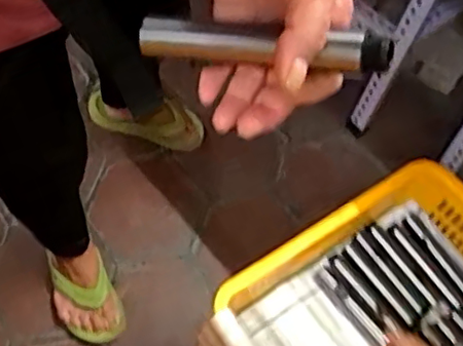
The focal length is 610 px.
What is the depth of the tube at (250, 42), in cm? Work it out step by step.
Opposite edges: (138, 39), (392, 55)
Real size ≈ 14.7 cm
Apparent size = √((392 - 138)² + (55 - 39)²) = 255 px
Depth = focal length · real size / apparent size = 610 · 14.7 / 255 = 35.2 cm
